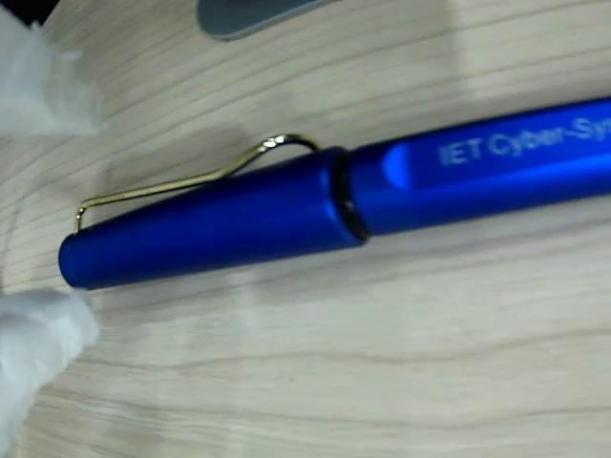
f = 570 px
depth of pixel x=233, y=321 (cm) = 8.3
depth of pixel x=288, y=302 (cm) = 7.9
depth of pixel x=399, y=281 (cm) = 7.1
